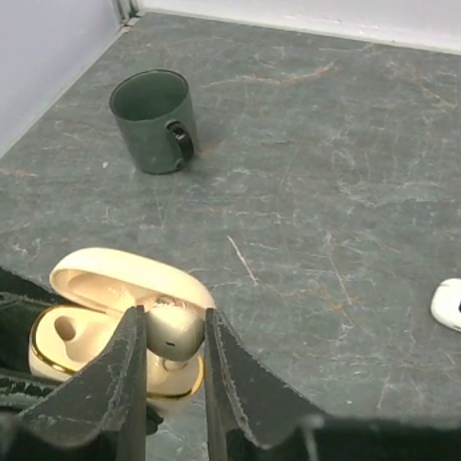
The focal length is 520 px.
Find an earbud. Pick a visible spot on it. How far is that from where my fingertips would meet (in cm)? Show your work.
Where the fingertips would meet: pixel (178, 323), depth: about 14.9 cm
Earbud: pixel (175, 328), depth: about 14.7 cm
Ahead = object depth - fingertip depth = 14.7 - 14.9 = -0.2 cm
Right of the fingertips: about -0.1 cm
Down from the fingertips: about 0.1 cm
Straight-line distance = sqrt(ahead^2 + right^2 + down^2) = sqrt((-0.2)^2 + (-0.1)^2 + 0.1^2) = 0.2 cm
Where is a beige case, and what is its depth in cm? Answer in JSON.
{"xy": [109, 281], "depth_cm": 15.8}
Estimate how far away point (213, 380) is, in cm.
9.7
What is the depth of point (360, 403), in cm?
42.1
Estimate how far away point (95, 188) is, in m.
0.63
